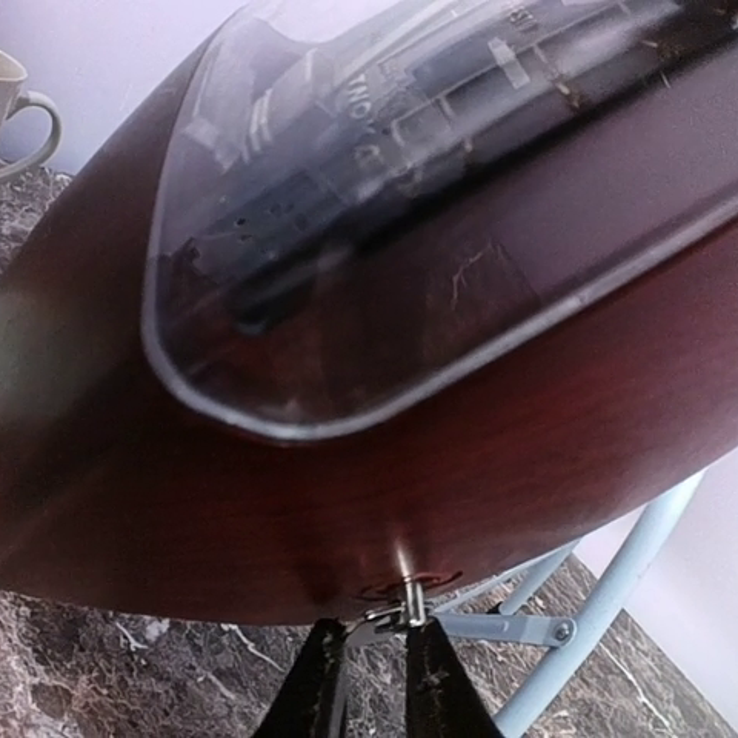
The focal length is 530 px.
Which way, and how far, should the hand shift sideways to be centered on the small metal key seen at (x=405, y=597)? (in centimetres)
right: 0.5 centimeters
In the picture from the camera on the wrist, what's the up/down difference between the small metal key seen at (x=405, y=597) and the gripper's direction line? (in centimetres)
up: 1.6 centimeters
